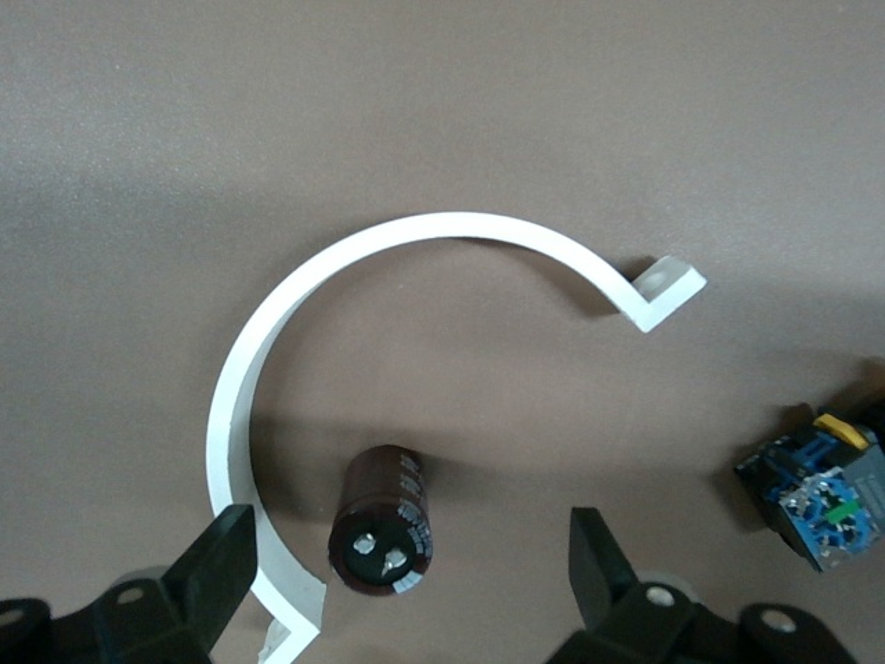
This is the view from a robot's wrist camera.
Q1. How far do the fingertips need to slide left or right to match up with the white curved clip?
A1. 1.7 inches to the left, approximately.

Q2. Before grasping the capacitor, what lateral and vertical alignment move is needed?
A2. Slide 0.4 inches to the left and 0.2 inches up.

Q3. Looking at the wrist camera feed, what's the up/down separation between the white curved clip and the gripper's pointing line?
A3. About 0.9 inches down.

